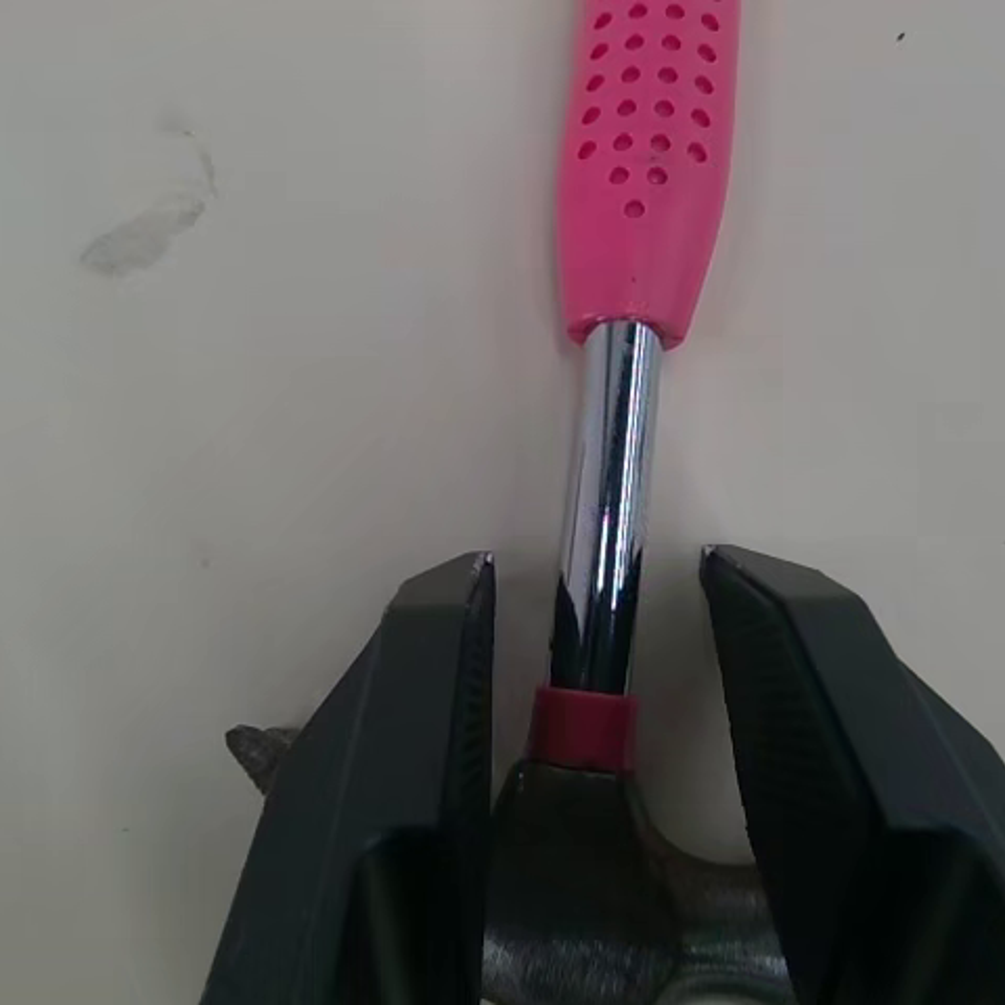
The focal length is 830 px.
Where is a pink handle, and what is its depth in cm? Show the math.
Pixel: (656, 61)
Edge pixels: (563, 164), (728, 175)
Apparent size = √((728 − 563)² + (175 − 164)²) = 165 px
Physical size ≈ 2.0 cm
Depth = focal length × physical size / apparent size = 830 × 2.0 / 165 = 10.1 cm
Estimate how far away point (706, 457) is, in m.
0.104
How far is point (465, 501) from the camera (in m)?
0.105
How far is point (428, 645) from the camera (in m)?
0.072
